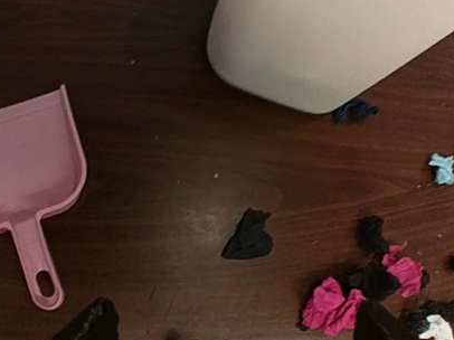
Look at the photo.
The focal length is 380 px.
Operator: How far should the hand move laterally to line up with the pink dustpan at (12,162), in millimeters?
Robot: 214 millimeters left, approximately.
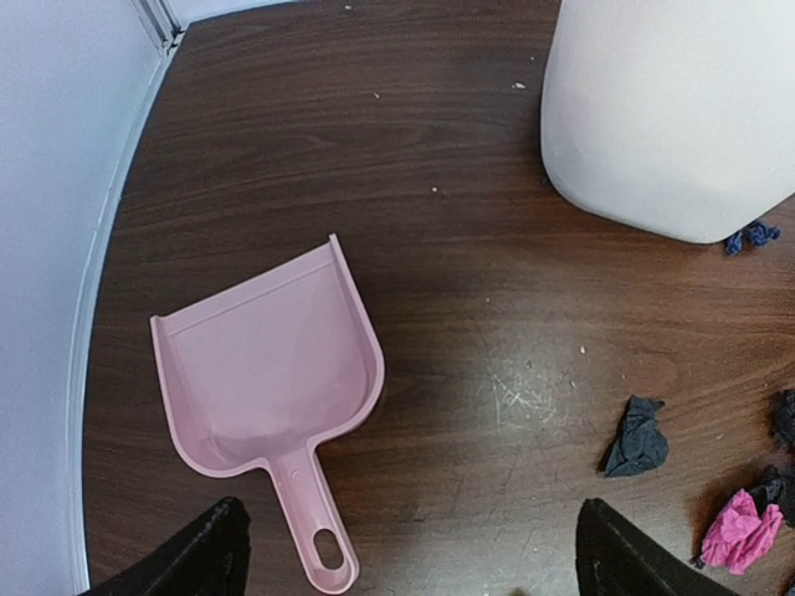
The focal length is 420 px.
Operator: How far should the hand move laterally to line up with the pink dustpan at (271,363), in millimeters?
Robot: 90 millimeters left, approximately.
